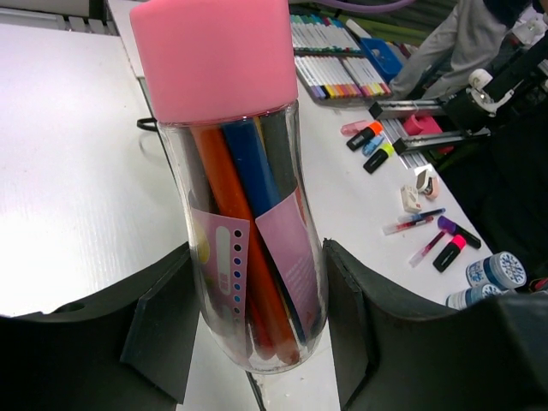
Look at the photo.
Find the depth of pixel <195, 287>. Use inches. ~5.0 inches
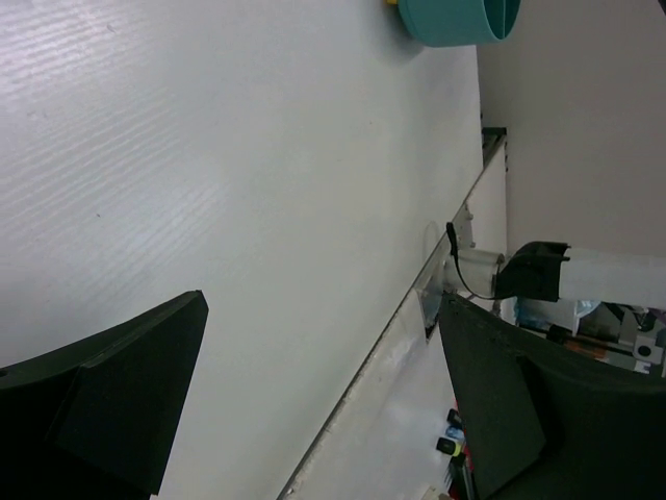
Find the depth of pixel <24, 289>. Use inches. ~7.5 inches
